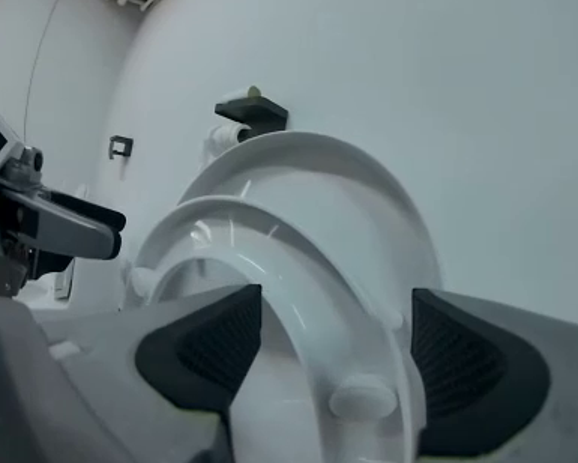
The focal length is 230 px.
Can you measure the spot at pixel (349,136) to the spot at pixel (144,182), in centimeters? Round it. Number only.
98

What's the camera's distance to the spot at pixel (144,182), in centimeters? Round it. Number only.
99

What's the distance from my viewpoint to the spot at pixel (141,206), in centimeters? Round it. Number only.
101

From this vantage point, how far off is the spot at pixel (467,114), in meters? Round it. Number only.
0.27

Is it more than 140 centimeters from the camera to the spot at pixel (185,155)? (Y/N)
N

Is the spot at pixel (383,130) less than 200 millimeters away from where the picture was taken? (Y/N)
N

